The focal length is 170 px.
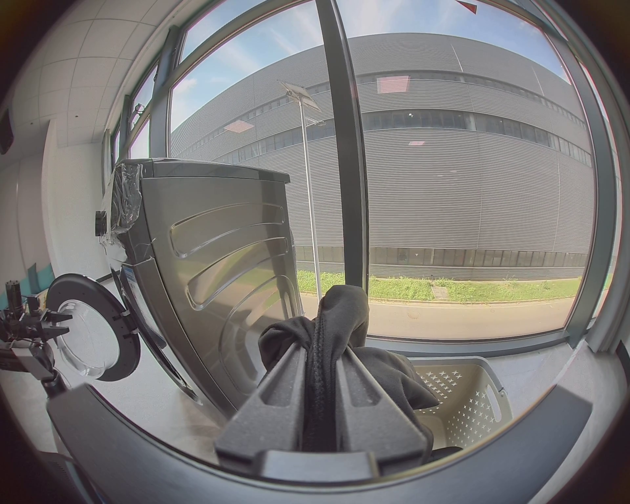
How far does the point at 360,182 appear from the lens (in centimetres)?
51.3

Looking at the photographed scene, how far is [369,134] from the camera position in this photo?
49.6cm

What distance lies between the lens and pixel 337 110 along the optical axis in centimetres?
46.7

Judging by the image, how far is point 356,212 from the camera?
543mm

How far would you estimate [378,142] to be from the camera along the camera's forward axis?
0.501 meters

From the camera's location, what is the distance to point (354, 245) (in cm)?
57.4
